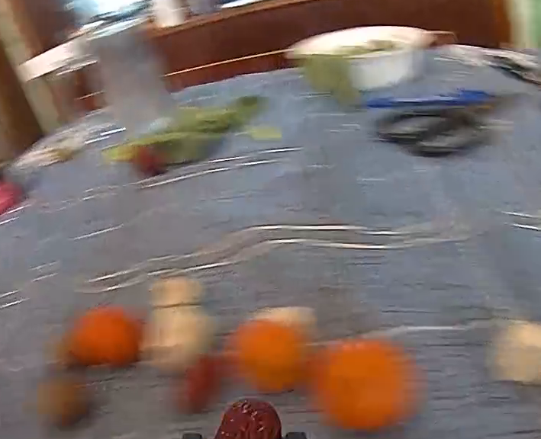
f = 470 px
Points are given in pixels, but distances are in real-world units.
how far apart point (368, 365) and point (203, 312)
Around 4.5 inches.
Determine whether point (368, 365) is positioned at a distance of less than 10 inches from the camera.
Yes
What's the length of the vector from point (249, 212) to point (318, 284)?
3.8 inches
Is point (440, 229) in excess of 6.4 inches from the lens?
Yes
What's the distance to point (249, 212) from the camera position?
Close to 12.7 inches.
